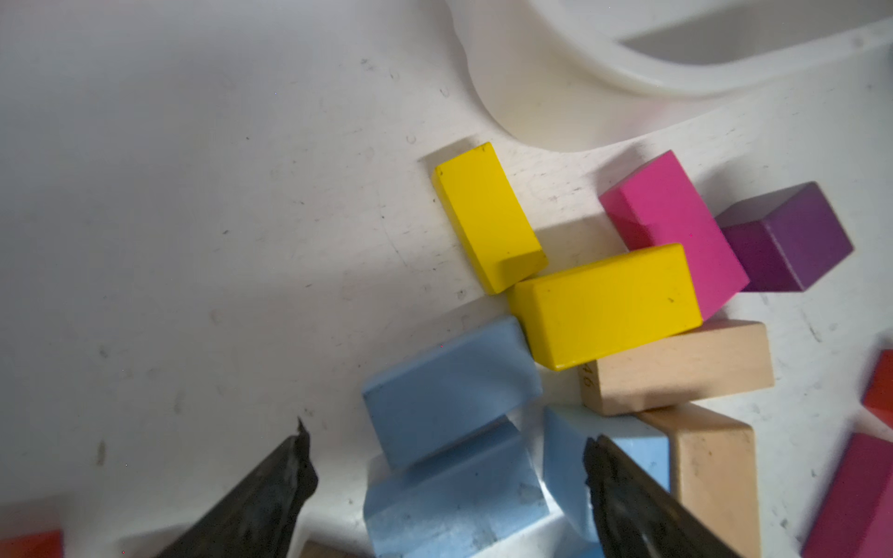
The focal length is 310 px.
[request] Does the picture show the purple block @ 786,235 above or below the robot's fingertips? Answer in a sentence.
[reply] In the picture, the purple block @ 786,235 is above the robot's fingertips.
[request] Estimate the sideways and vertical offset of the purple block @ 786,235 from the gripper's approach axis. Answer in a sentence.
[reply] It's 124 millimeters right and 48 millimeters up in the gripper's frame.
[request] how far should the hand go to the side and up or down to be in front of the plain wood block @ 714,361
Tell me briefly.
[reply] About 106 millimeters right and 3 millimeters up.
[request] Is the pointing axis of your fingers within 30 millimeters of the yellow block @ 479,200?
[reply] No.
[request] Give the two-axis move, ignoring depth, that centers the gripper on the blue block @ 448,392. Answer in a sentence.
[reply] You'd go 1 millimeter right and 3 millimeters up.
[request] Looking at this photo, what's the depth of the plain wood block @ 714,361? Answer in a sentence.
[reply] That's 123 millimeters.
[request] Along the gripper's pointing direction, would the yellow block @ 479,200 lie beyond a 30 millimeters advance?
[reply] Yes.
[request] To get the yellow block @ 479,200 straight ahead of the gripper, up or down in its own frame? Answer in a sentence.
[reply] It's up.
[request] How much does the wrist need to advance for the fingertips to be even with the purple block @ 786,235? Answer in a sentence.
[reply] That'd be 45 millimeters.
